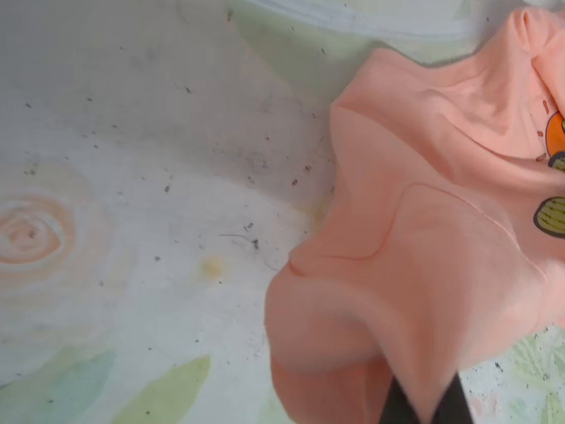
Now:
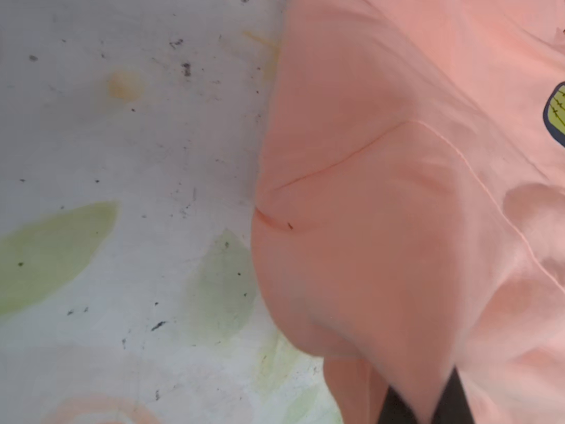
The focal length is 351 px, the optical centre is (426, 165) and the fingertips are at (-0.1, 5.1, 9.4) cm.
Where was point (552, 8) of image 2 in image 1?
[524, 143]
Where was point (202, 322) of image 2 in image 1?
out of view
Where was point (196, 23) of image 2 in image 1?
[261, 208]
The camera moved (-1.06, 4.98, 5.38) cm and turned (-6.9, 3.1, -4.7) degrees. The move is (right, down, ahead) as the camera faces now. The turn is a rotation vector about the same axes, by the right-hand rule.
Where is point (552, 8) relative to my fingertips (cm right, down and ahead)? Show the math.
Same point in image 1: (524, 143)
Lens distortion: small, but non-square pixels can throw off triangulation
Depth by eye ~ 24.7 cm
Right of the camera ~ 8.9 cm
Down from the camera ~ -10.3 cm
From the fingertips = (right, down, depth) - fingertips = (8.9, -10.3, 24.7) - (-0.1, 5.1, 9.4) = (9.0, -15.4, 15.3) cm
Between the fingers? no
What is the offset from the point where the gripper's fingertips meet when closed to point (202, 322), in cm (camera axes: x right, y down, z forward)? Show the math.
Same point in image 1: out of view, so can't triangulate
Depth by eye ~ 15.8 cm
Right of the camera ~ -10.1 cm
Down from the camera ~ 6.6 cm
From the fingertips = (right, down, depth) - fingertips = (-10.1, 6.6, 15.8) - (-0.1, 5.1, 9.4) = (-10.0, 1.5, 6.4) cm
Between the fingers? no
